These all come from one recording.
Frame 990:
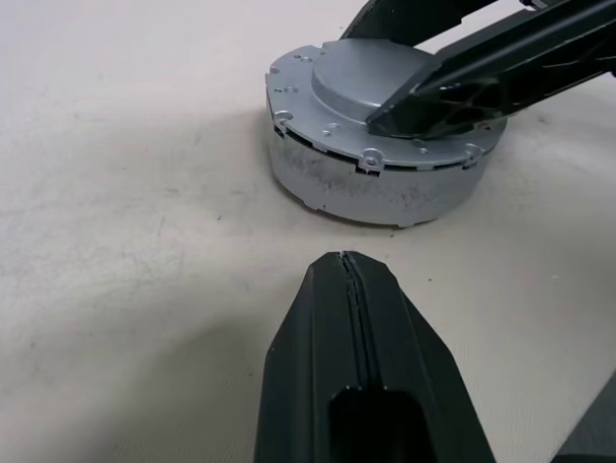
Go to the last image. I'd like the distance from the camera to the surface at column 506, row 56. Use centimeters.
That's 10.0 centimetres.
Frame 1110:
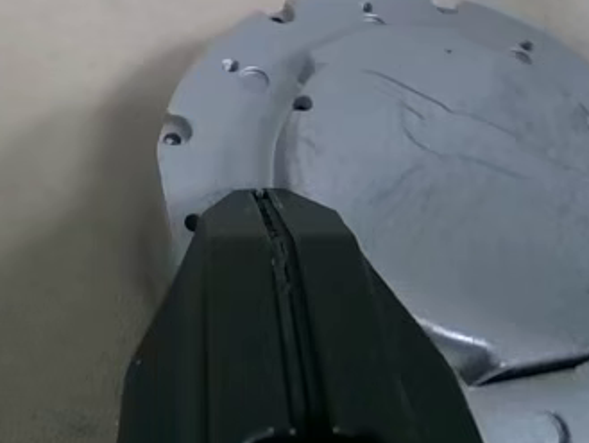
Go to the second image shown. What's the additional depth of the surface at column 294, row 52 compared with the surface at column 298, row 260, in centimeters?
5.2 centimetres.
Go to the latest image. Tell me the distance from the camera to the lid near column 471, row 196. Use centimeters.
It's about 11.5 centimetres away.
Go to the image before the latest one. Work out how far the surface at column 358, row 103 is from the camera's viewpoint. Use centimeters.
Around 12.9 centimetres.
